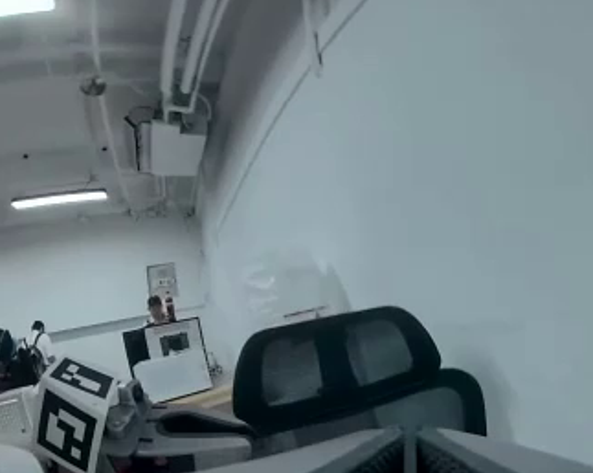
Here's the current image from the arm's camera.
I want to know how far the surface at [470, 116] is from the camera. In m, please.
0.507
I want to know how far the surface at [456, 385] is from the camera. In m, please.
0.443
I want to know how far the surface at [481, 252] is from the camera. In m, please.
0.479
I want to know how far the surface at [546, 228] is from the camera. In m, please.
0.354
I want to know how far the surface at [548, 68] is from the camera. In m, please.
0.346
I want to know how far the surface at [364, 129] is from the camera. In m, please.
0.855
